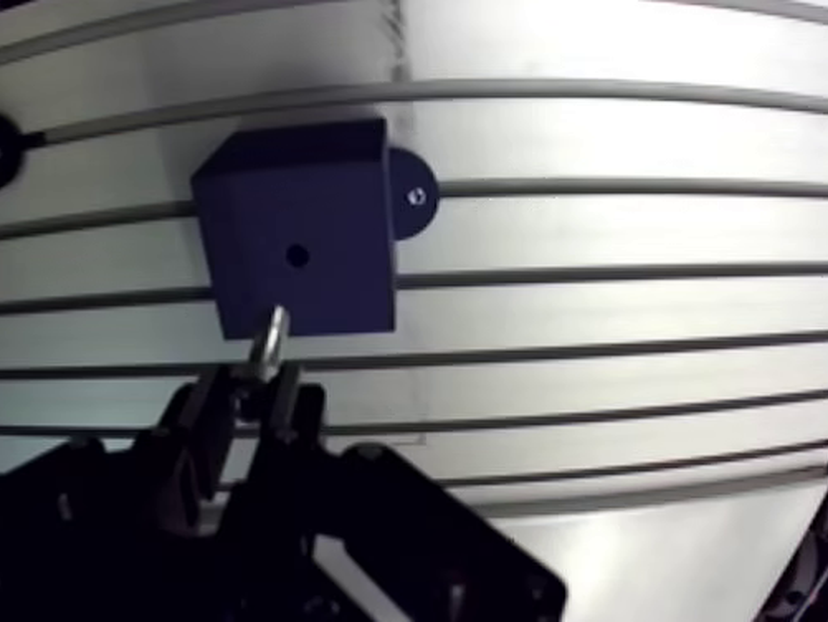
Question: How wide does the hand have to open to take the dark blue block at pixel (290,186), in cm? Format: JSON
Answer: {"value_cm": 7.4}

